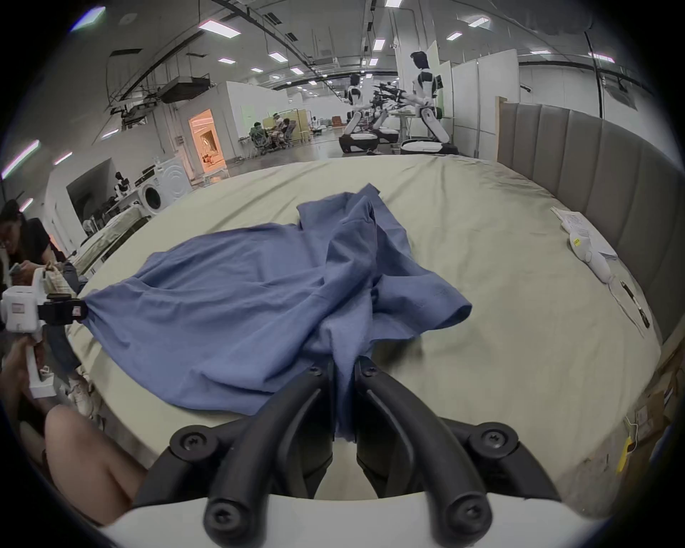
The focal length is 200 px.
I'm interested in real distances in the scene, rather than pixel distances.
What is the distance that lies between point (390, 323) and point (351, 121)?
13.394 feet

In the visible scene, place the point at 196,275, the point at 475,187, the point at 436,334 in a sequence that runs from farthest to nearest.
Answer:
the point at 475,187, the point at 196,275, the point at 436,334

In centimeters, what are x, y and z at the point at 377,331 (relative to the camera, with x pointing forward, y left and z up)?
(14.9, -2.7, -4.4)

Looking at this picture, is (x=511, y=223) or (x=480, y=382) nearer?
(x=480, y=382)

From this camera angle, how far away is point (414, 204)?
0.389m

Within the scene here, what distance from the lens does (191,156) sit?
17.970 ft

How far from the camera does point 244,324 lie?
0.573 feet

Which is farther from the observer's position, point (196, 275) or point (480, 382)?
point (196, 275)

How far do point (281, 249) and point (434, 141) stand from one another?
2.741 metres

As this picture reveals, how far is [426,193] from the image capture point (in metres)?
0.429

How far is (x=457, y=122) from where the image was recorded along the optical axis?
2.721 m

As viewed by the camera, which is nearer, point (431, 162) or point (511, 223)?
point (511, 223)

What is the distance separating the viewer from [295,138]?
6.106 m

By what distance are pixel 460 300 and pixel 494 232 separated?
10.41 inches

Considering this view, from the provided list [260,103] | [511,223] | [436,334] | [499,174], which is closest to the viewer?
[436,334]

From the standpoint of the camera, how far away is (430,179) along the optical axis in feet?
1.689

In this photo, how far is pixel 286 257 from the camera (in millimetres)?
246

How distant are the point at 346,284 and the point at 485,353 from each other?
148 mm

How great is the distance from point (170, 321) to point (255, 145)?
742.0 centimetres

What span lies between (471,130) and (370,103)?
1859mm

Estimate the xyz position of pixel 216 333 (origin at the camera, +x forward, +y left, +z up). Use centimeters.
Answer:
(16.9, 12.3, -5.8)

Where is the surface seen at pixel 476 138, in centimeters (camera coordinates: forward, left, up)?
(228.0, -214.5, 216.5)

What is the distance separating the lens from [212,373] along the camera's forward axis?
0.420 ft
